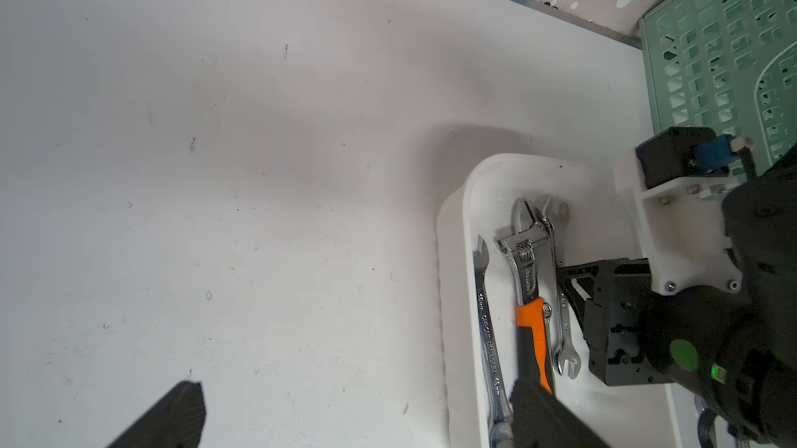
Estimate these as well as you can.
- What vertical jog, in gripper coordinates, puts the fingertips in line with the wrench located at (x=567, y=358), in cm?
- Down 15.8 cm.
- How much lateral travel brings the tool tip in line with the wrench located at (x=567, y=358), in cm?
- Right 18.1 cm.
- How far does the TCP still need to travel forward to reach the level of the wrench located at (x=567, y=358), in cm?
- About 14.2 cm.
